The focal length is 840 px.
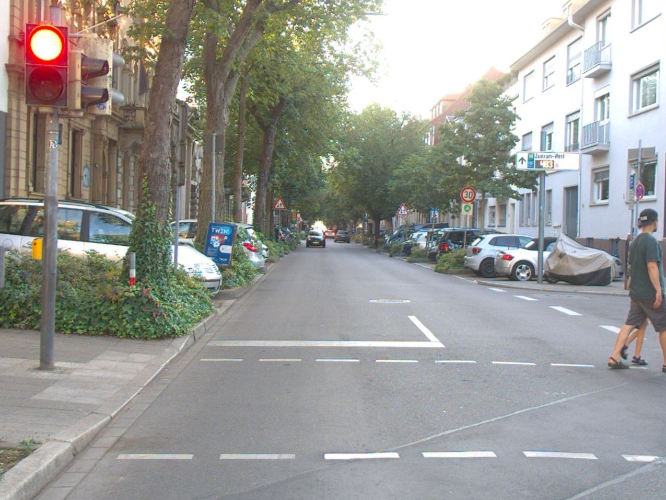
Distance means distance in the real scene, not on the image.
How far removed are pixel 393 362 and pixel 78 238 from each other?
29.3 ft

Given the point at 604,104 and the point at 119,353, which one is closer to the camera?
the point at 119,353

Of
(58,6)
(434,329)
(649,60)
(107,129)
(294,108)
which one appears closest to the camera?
(58,6)

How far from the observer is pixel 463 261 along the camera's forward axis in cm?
3118

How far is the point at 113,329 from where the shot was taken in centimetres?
1069

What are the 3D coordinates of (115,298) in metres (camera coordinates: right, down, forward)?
(-2.79, 0.60, 10.89)

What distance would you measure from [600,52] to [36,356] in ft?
96.4

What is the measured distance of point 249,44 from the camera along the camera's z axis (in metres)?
19.9

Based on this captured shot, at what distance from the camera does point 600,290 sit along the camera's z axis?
71.0ft

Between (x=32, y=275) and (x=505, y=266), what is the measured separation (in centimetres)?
1746

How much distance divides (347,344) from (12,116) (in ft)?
49.4

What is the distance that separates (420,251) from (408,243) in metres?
5.49

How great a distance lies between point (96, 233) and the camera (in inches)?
586

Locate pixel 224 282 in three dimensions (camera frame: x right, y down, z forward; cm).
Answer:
(-205, 58, 1602)

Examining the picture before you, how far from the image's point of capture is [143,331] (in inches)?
423

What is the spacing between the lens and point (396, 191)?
176 ft

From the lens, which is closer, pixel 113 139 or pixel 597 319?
pixel 597 319

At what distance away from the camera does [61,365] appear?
342 inches

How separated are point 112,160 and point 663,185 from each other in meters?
20.5

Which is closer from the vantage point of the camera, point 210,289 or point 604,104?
point 210,289

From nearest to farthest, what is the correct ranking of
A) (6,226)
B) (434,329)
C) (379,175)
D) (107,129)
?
(434,329), (6,226), (107,129), (379,175)

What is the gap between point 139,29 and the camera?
1197 cm

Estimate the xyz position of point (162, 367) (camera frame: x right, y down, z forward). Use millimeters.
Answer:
(-1829, 1198, 9127)
